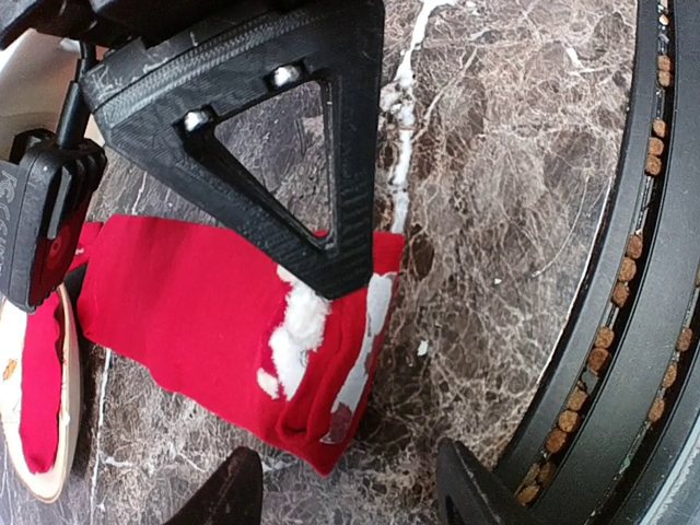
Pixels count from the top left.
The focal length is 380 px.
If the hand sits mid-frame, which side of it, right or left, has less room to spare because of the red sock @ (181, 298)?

left

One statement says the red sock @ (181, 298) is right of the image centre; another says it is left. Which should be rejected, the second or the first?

the first

